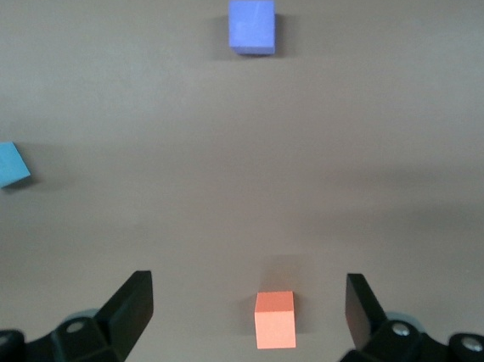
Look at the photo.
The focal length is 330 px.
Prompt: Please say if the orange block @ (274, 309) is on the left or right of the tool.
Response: right

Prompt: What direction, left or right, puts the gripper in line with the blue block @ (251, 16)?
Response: left

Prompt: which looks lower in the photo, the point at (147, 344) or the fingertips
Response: the point at (147, 344)

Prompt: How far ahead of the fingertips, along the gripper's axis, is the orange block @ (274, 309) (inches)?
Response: 12.8 inches

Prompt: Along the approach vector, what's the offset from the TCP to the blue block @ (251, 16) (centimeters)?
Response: 29.4 centimeters

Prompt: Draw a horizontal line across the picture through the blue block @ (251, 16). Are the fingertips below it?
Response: yes

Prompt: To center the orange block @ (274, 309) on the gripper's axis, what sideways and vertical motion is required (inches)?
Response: 0.6 inches to the right, then 8.4 inches down

